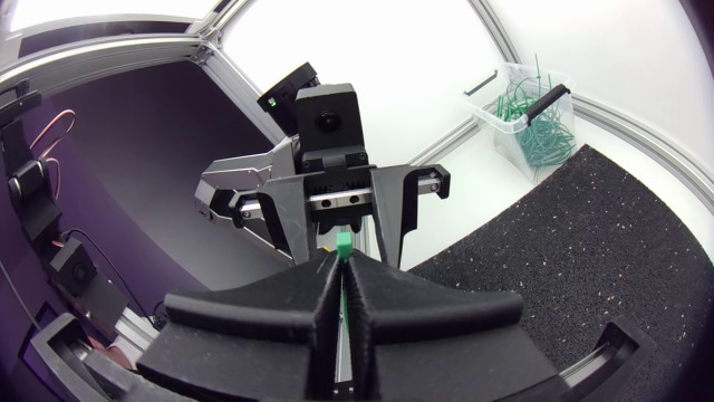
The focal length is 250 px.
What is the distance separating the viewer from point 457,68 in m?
0.652

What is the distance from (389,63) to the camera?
66.2 centimetres

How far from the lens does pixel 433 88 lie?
691 mm

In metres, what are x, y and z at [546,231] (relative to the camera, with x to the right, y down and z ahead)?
(0.338, 0.074, 0.328)

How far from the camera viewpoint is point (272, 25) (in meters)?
0.609

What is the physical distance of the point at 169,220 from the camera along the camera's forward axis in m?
1.163

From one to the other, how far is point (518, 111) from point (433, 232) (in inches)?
13.77

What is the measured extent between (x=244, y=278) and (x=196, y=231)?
0.416m

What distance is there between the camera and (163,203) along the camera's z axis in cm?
116.5

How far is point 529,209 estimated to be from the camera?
15.16 inches

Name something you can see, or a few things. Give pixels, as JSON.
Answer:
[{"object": "transparent bin", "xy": [530, 109]}]

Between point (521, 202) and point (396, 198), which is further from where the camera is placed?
point (521, 202)

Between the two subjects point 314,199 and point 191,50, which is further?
point 191,50

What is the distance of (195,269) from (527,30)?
1.750 metres

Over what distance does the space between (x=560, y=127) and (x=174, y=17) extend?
34.88 inches

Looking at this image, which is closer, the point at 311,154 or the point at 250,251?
the point at 311,154

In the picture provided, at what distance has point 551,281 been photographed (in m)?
0.265

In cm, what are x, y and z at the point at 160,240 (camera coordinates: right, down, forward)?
(-100.8, 28.3, 108.0)
